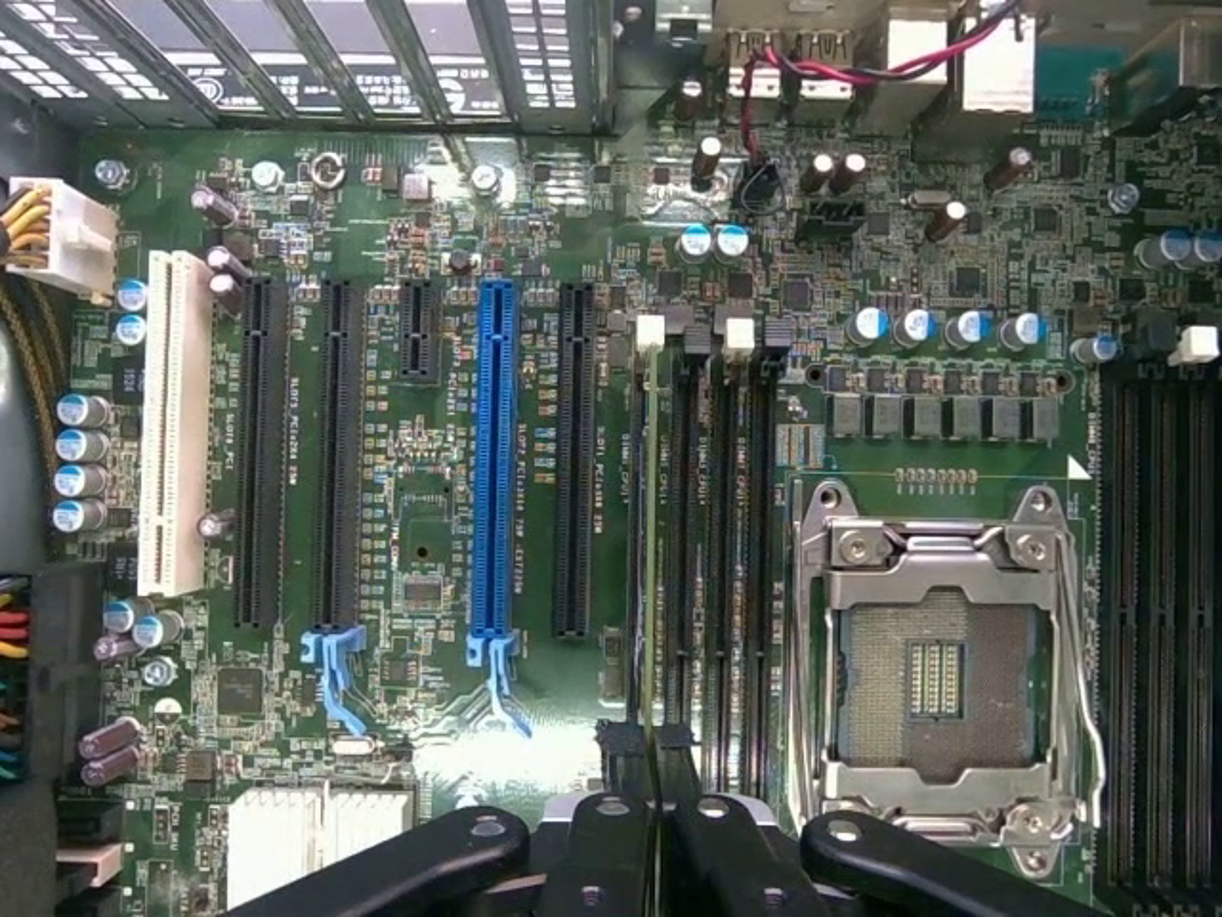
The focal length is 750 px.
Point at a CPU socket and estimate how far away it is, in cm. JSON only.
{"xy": [940, 667], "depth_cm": 19.6}
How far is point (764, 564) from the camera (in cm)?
19.7
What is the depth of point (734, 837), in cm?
9.2
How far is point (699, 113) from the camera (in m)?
0.200
